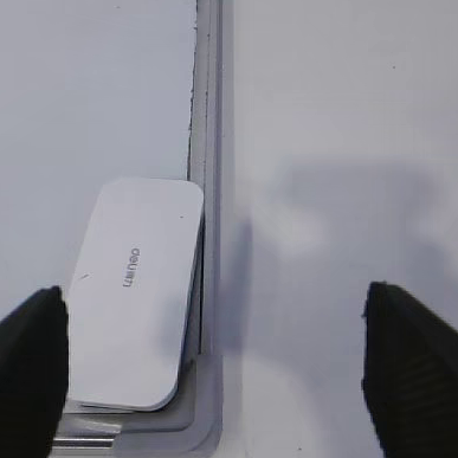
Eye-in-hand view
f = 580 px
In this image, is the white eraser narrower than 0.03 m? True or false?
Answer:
false
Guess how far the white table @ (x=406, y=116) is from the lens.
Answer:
0.411 m
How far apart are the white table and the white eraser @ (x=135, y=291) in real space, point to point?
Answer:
0.235 m
